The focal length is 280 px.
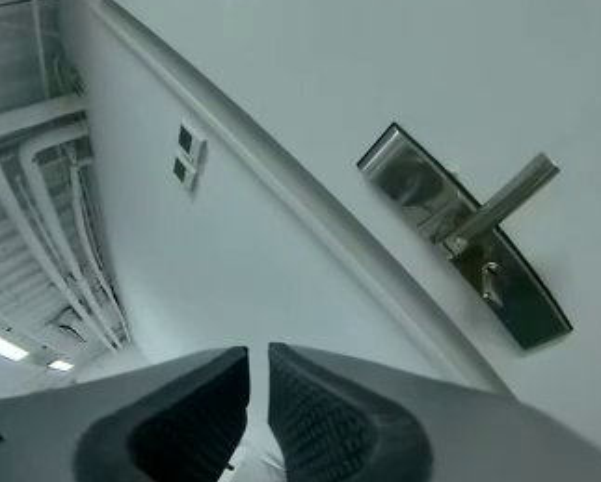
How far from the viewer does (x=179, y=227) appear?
0.934 meters

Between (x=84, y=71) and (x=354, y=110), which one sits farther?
(x=84, y=71)

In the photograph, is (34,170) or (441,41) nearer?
(441,41)

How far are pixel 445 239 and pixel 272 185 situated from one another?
308 mm

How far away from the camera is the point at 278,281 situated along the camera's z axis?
0.704 m

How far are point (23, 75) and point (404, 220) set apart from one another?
166.9 centimetres

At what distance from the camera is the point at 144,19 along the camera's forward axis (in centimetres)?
44.1

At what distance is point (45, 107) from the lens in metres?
0.850

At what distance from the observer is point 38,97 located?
0.937 m

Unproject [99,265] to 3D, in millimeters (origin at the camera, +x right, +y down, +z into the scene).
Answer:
(-1810, 260, 2182)

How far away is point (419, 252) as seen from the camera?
1.175 ft

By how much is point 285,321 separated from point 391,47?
2.244ft

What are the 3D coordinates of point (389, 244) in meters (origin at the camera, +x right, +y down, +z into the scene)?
(0.119, 0.006, 0.378)

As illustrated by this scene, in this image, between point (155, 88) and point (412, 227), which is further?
point (155, 88)

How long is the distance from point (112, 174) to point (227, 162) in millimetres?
933

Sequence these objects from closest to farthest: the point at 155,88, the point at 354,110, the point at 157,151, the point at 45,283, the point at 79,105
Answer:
the point at 354,110, the point at 155,88, the point at 157,151, the point at 79,105, the point at 45,283

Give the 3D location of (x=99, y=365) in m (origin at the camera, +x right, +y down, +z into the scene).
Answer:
(-3.133, 2.109, 3.705)

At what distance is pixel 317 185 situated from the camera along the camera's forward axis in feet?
1.470

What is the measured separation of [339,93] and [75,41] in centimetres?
127.3

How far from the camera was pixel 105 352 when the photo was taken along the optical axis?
12.550 ft

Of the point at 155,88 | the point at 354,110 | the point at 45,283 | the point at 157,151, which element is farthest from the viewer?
the point at 45,283

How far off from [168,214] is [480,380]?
988mm

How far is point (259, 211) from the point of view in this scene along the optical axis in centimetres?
61.5
